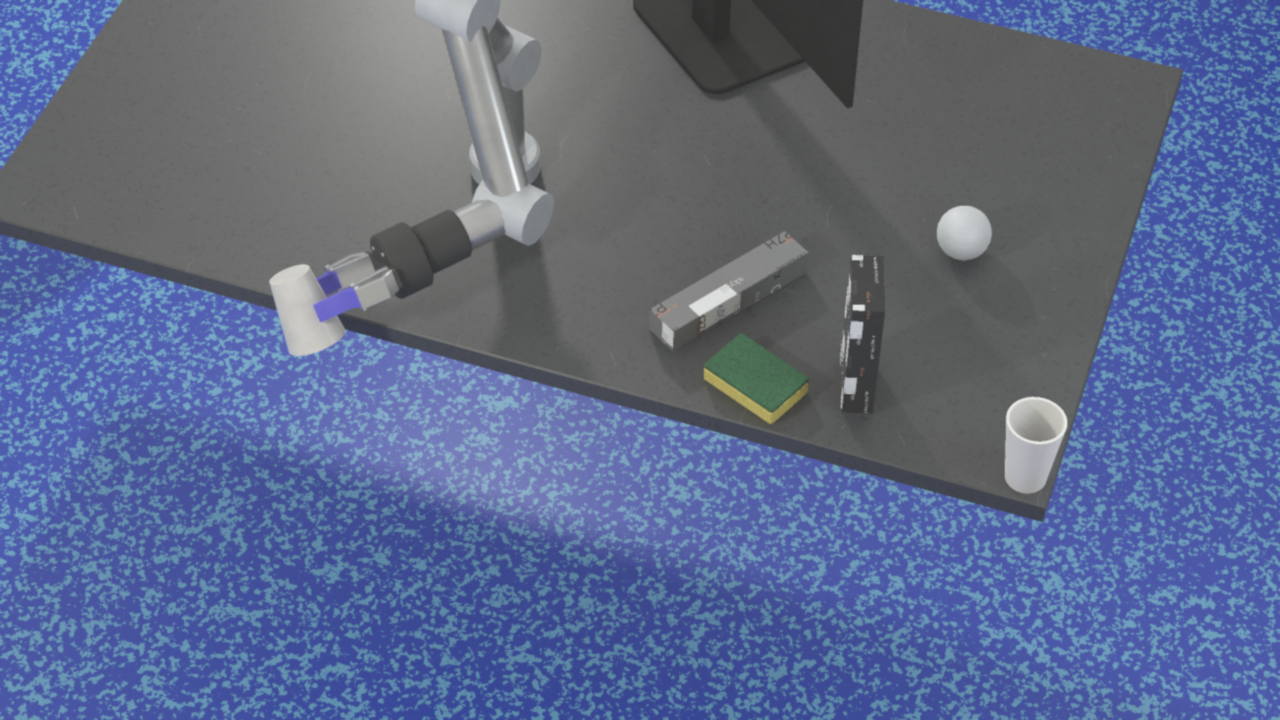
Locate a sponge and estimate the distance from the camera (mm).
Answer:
(756, 378), 3090 mm

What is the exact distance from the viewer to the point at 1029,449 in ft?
9.662

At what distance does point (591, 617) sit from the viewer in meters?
3.815

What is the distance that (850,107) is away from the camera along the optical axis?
3273 mm

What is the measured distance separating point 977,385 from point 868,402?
142mm

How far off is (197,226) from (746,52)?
757 mm

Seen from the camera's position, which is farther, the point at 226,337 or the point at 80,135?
the point at 226,337

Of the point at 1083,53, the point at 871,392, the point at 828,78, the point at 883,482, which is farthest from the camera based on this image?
the point at 883,482

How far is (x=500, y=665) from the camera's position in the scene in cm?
375.9

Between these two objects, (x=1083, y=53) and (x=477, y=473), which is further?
(x=477, y=473)

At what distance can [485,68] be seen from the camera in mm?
3053

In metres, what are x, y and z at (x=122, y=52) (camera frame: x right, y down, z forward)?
(-0.682, -0.405, 3.481)

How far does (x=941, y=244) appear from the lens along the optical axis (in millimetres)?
3229

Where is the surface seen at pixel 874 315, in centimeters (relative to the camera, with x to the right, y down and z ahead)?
(26.3, -5.0, 296.1)

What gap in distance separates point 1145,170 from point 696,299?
0.633m

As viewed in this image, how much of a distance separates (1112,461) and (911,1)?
42.04 inches

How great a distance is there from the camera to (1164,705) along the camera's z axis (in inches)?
146.76

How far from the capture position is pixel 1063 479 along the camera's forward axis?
157.11 inches
